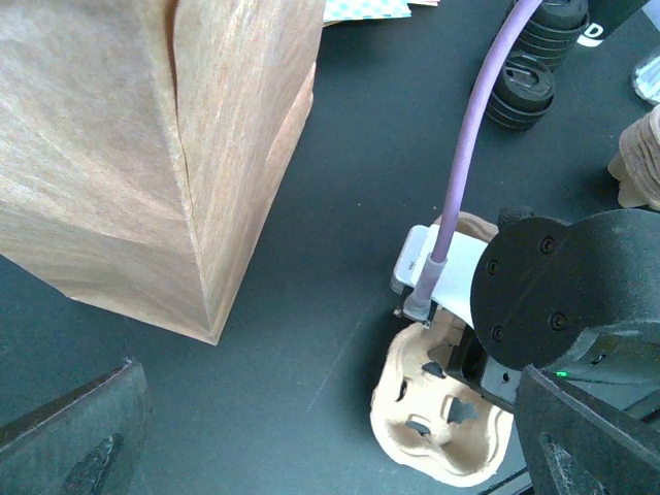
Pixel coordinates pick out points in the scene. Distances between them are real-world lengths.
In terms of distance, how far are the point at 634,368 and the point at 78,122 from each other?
176mm

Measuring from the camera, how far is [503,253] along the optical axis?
0.161 metres

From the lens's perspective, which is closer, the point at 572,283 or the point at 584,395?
the point at 584,395

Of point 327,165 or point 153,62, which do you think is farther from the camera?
point 327,165

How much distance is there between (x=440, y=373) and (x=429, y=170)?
21.0cm

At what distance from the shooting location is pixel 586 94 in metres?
0.516

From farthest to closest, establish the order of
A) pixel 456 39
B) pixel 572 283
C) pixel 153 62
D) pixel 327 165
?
1. pixel 456 39
2. pixel 327 165
3. pixel 572 283
4. pixel 153 62

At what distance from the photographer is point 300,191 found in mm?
384

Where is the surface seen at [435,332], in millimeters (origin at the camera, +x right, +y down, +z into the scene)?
(82, 65, 317)

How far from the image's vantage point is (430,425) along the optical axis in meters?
0.320

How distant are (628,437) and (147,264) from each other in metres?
0.150

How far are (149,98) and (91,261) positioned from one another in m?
0.147

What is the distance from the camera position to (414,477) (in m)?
0.313

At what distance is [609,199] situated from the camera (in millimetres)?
458

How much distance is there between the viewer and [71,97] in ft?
0.219

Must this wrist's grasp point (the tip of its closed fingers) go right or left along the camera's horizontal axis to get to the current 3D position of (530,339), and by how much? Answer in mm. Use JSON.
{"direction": "right", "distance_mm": 69}

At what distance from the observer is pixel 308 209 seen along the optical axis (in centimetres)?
37.8

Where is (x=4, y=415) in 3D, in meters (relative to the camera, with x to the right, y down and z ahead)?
(-0.226, 0.114, 0.276)

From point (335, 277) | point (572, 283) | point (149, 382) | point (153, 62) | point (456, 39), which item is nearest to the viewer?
point (153, 62)

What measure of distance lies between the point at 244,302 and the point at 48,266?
0.150 m

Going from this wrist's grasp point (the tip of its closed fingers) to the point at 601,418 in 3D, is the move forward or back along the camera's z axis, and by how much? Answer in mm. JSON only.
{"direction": "back", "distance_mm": 29}

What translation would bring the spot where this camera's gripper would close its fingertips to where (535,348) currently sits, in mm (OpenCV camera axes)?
(70, 1, 43)

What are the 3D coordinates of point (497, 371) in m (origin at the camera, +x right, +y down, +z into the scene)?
(0.096, 0.070, 0.232)

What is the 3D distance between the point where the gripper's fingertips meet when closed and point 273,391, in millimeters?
238

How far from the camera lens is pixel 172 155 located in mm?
75

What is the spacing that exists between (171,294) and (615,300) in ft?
0.597

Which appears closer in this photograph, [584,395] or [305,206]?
[584,395]
